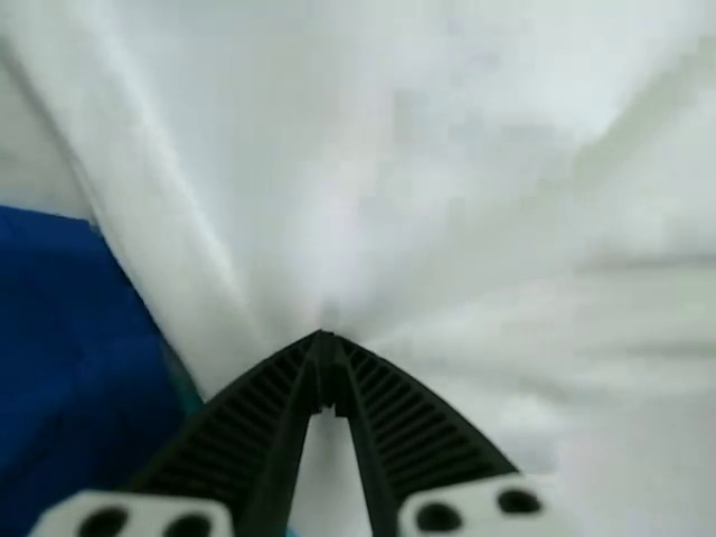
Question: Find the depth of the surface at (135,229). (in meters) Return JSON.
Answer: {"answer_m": 0.134}

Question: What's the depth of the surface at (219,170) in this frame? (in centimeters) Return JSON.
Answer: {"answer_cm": 13.3}

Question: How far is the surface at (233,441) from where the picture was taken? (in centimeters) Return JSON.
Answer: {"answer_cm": 10.0}

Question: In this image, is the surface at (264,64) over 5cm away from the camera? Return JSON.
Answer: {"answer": true}

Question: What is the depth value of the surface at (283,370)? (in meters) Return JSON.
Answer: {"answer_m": 0.126}

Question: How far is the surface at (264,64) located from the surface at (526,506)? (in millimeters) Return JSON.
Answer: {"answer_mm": 104}

